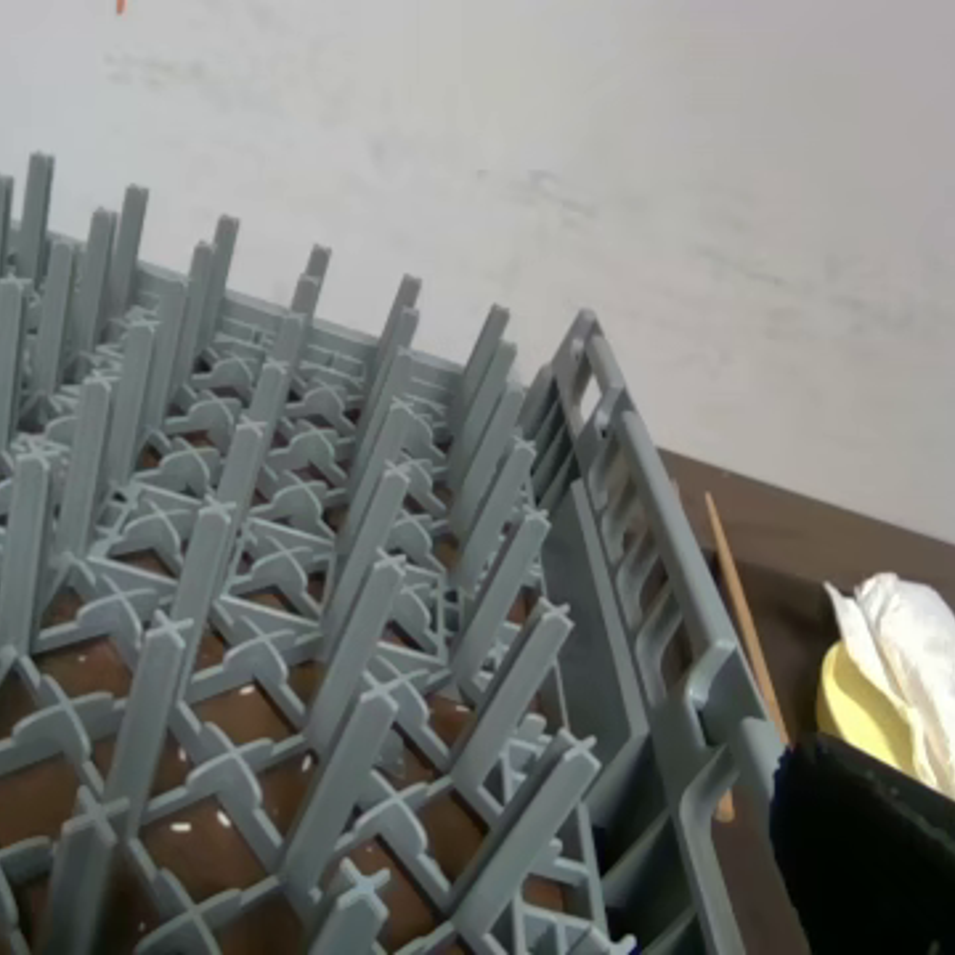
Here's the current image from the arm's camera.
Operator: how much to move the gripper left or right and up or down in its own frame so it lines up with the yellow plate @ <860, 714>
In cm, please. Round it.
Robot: It's 24 cm to the right and 21 cm down in the gripper's frame.
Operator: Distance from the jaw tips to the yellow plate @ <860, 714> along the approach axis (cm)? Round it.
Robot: That'd be 24 cm.
